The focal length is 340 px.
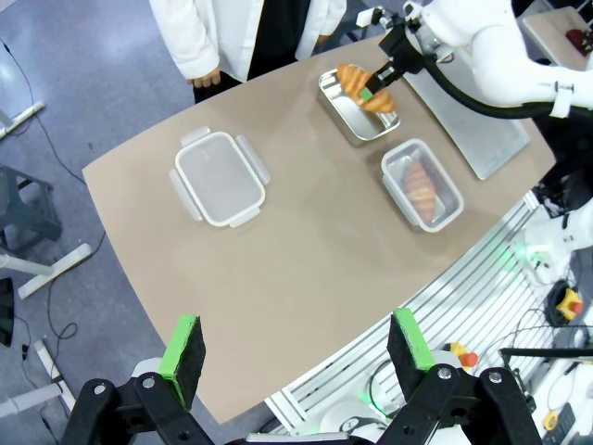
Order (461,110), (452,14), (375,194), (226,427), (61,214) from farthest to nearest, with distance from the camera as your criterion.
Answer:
1. (61,214)
2. (226,427)
3. (461,110)
4. (375,194)
5. (452,14)

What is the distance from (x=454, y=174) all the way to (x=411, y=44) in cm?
38.0

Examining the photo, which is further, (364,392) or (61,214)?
(61,214)

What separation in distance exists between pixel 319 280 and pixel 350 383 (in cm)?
30.0

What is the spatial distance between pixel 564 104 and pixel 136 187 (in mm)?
778

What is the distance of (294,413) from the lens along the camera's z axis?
70.8 centimetres

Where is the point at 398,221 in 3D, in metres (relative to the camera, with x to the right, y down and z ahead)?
(0.221, -0.014, 0.700)

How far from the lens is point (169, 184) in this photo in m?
0.644

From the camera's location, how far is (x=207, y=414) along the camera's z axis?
4.287 ft

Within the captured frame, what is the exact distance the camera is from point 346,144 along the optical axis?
2.370 feet

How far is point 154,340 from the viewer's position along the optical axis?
53.30 inches

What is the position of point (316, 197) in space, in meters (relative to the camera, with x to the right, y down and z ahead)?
(0.041, -0.060, 0.683)

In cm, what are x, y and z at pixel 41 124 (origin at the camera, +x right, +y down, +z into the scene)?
(-147.4, -59.4, 147.9)

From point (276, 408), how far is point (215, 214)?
1.524ft

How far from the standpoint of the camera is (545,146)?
0.853 meters

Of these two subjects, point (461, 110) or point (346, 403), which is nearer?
point (346, 403)

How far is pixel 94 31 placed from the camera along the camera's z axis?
65.49 inches

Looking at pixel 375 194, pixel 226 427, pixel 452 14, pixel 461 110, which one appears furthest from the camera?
pixel 226 427

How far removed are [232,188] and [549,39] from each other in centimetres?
188.4

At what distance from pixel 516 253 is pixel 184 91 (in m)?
1.708

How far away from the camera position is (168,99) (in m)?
1.627

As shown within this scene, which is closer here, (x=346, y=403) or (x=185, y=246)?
(x=185, y=246)

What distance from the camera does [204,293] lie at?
607 millimetres
